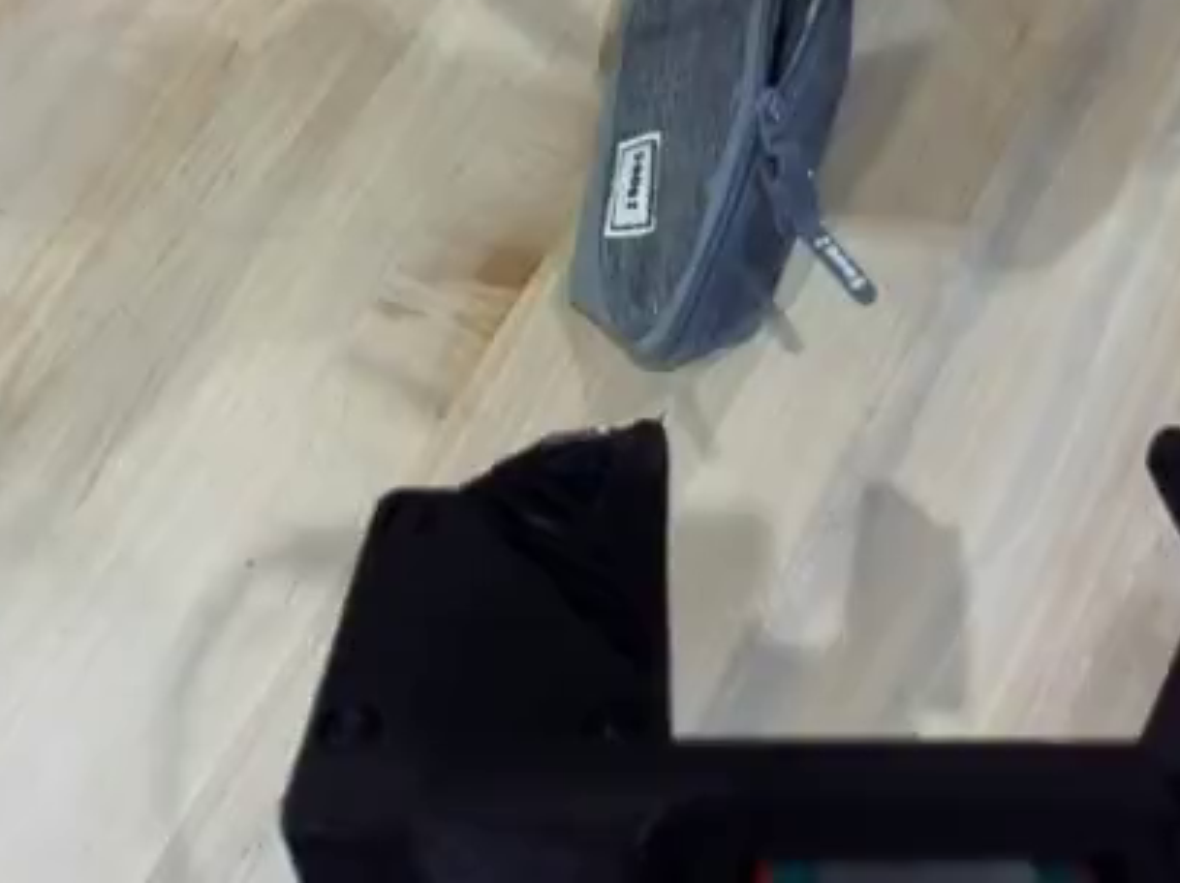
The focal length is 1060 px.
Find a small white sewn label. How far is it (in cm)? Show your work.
Position in the image: (637, 152)
Endpoints: (629, 235), (636, 136)
Size in the image = √((636 - 629)² + (235 - 136)²) = 99 px
Actual size ≈ 3.6 cm
Depth = focal length × actual size / size in the image = 1060 × 3.6 / 99 = 38.5 cm
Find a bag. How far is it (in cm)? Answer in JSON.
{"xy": [733, 10], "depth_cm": 34.3}
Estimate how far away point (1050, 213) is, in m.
0.44
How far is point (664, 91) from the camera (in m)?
0.37
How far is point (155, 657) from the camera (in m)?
0.37
